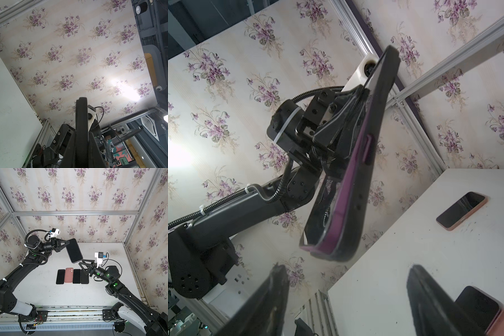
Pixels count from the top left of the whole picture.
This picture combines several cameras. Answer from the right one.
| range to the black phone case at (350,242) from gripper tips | 1.7 cm |
